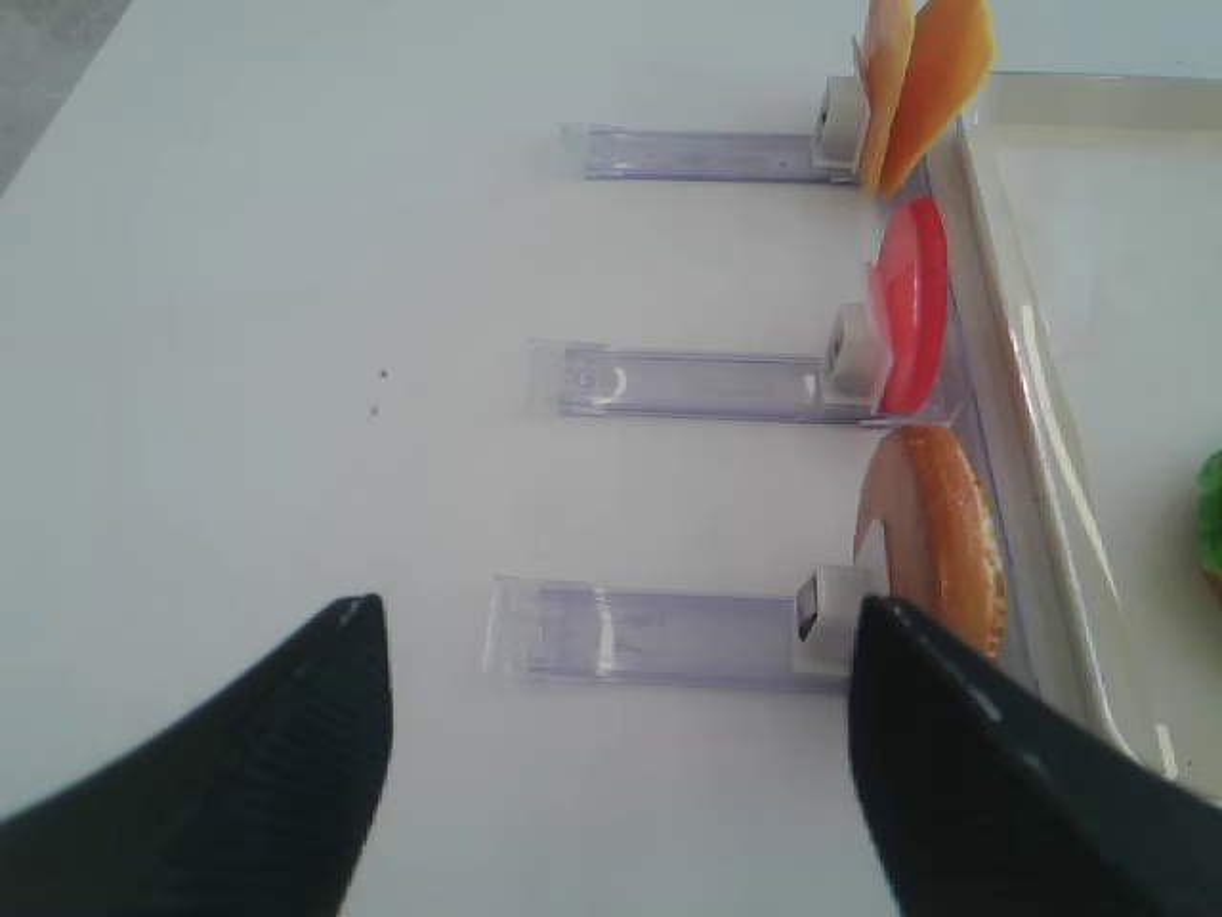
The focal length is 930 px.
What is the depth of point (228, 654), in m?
0.327
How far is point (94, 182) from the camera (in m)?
0.476
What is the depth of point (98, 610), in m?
0.338
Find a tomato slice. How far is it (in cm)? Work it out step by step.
Position in the image: (909, 268)
Edges: (907, 202), (918, 408)
Size in pixels = sqrt((918 - 907)**2 + (408 - 202)**2) = 206 px
True size ~ 7.6 cm
Distance from the camera = focal length * true size / size in pixels = 930 * 7.6 / 206 = 34.3 cm
